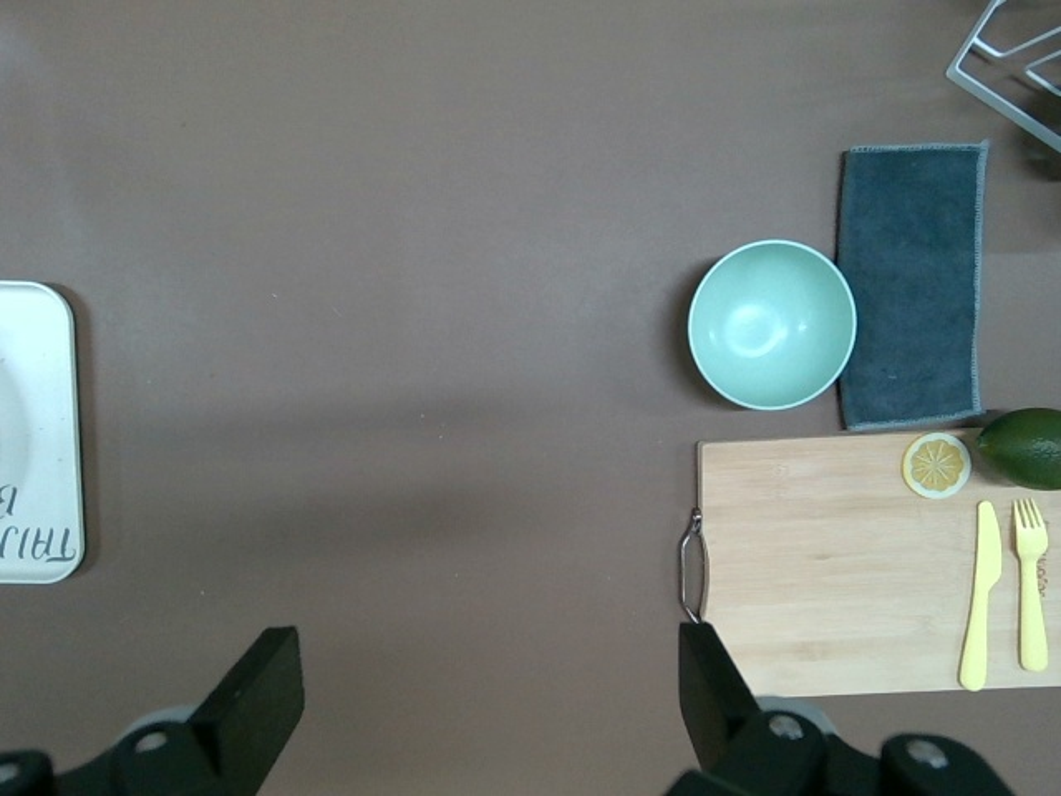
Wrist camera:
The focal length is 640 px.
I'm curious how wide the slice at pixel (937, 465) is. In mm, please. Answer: 59 mm
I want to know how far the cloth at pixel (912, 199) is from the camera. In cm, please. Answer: 54.0 cm
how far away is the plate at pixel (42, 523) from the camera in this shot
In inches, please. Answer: 22.2 in
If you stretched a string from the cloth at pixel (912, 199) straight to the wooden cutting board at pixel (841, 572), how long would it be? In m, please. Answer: 0.328 m
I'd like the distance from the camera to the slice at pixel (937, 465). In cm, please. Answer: 55.2 cm
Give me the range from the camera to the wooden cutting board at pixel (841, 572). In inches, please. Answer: 22.2 in
